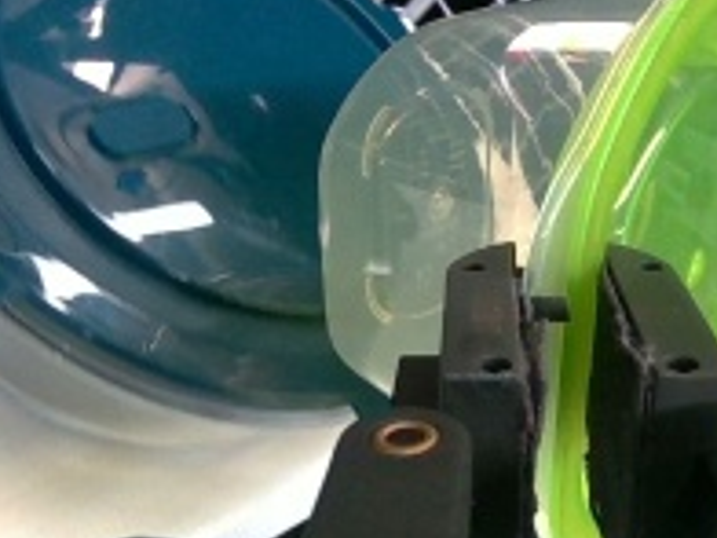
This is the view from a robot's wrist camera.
> How far does the camera sit from the spot at pixel [389, 250]?
15.8 centimeters
> How far does the camera sit from the spot at pixel [627, 506]?
7.7 centimeters
> How far does the camera sit from the spot at pixel [455, 206]?
15.5 centimeters
> How far does the camera sit from the spot at pixel [246, 38]?
21.1 centimeters
> How far does the camera sit from the spot at pixel [506, 301]?
9.2 centimeters
> How far does the camera sit from the spot at pixel [184, 532]?
39.6 centimeters
> What is the distance between the camera and the spot at pixel [298, 364]?
16.9 centimeters
